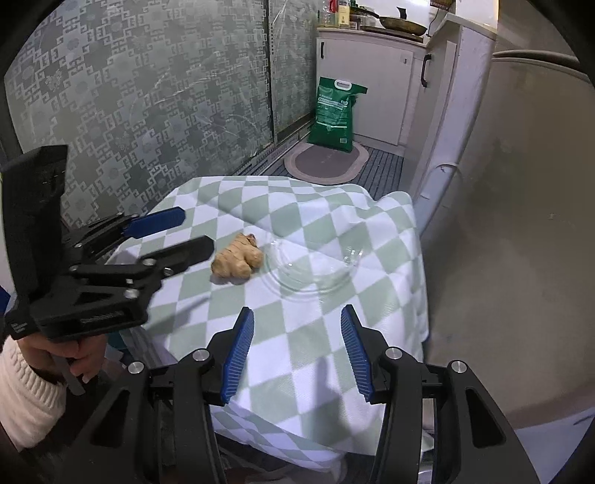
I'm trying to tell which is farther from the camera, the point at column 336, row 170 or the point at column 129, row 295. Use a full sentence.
Of the two, the point at column 336, row 170 and the point at column 129, row 295, the farther is the point at column 336, row 170.

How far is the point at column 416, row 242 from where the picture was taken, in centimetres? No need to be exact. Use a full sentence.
The point at column 416, row 242 is at a depth of 20 cm.

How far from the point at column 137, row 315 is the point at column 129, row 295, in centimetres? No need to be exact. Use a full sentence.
The straight-line distance between the point at column 129, row 295 and the point at column 137, row 315 is 1 cm.

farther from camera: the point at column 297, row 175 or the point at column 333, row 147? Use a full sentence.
Between the point at column 297, row 175 and the point at column 333, row 147, the more distant from the lens is the point at column 333, row 147.

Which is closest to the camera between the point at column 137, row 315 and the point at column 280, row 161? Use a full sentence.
From the camera's viewpoint, the closer of the point at column 137, row 315 and the point at column 280, row 161 is the point at column 137, row 315.

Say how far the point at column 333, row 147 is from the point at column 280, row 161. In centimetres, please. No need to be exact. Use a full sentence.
Between the point at column 333, row 147 and the point at column 280, row 161, the distance is 36 cm.

